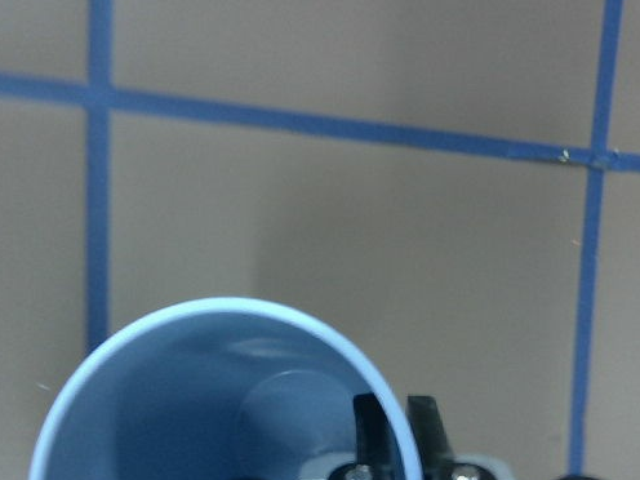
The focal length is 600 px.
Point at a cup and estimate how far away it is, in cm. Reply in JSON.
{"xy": [190, 417], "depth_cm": 20.2}
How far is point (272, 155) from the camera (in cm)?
27.8
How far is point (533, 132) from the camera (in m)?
0.31
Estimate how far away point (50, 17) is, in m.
0.25
